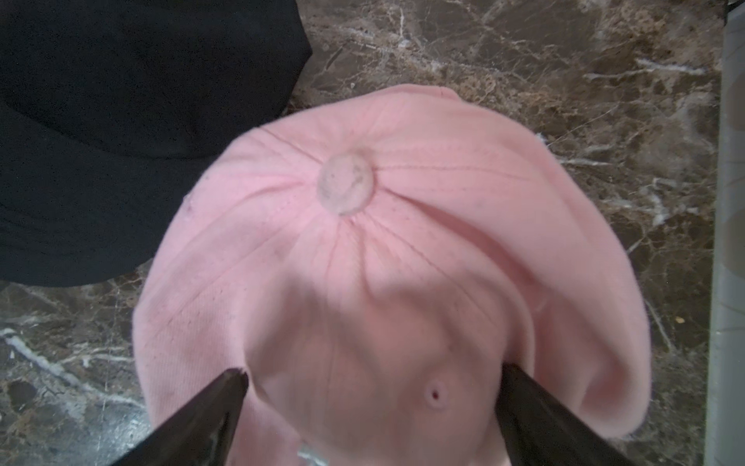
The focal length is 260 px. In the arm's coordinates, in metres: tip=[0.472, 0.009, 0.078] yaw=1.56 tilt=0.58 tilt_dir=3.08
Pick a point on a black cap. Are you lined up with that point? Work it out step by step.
Black cap: pixel (136, 83)
Going straight down, the gripper lands at: (369, 335)
Offset right in the picture ≈ -0.147 m
Offset up in the picture ≈ 0.141 m
Picture right, in the arm's axes = (cos(yaw), sin(yaw)) = (cos(1.56), sin(1.56)) = (0.011, 1.000)
Picture up, in the arm's axes = (-sin(yaw), cos(yaw)) = (-1.000, 0.011)
Move = offset right × picture right + offset up × picture up = -0.147 × (0.011, 1.000) + 0.141 × (-1.000, 0.011) = (-0.143, -0.145) m
Goal = tip + move = (0.472, 0.009) + (-0.143, -0.145) = (0.329, -0.136) m
Length of the move = √((-0.143)² + (-0.145)²) = 0.204 m
Lined up (within 0.02 m)? 0.204 ≥ 0.02, so no
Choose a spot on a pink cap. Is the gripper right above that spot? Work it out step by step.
Pink cap: pixel (386, 249)
Going straight down, the gripper lands at: (369, 335)
Offset right in the picture ≈ 0.004 m
Offset up in the picture ≈ 0.043 m
Picture right, in the arm's axes = (cos(yaw), sin(yaw)) = (cos(1.56), sin(1.56)) = (0.011, 1.000)
Picture up, in the arm's axes = (-sin(yaw), cos(yaw)) = (-1.000, 0.011)
Move = offset right × picture right + offset up × picture up = 0.004 × (0.011, 1.000) + 0.043 × (-1.000, 0.011) = (-0.043, 0.004) m
Goal = tip + move = (0.472, 0.009) + (-0.043, 0.004) = (0.429, 0.013) m
Length of the move = √((-0.043)² + 0.004²) = 0.043 m
Lined up (within 0.02 m)? 0.043 ≥ 0.02, so no
